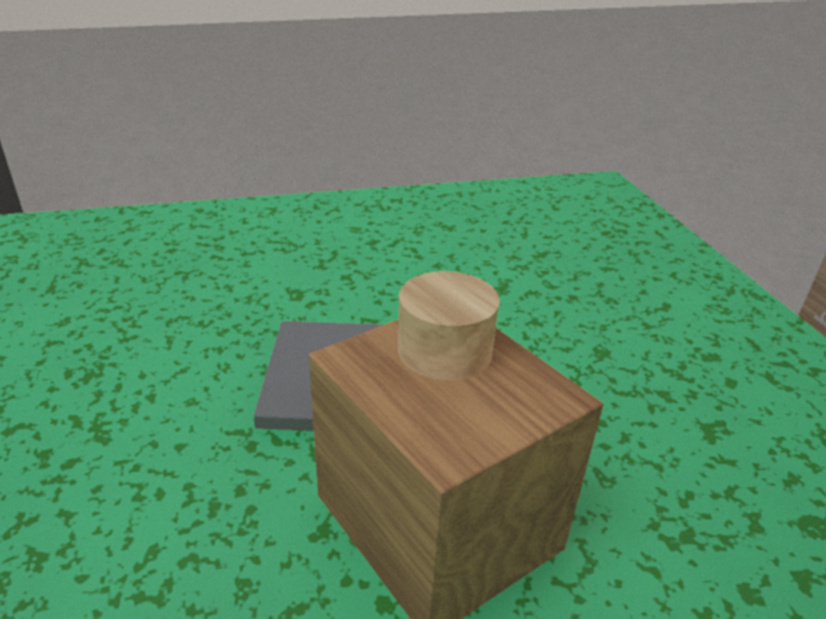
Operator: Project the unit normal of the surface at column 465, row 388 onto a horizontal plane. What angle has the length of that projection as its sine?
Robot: 0 deg
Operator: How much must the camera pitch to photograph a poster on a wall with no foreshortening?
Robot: 34 deg
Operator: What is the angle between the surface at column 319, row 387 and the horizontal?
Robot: 90 deg
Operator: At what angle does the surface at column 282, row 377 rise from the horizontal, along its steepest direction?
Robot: 0 deg
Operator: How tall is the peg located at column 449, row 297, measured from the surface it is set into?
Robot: 2.2 cm
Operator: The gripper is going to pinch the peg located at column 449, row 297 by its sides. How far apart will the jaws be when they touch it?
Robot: 3.2 cm
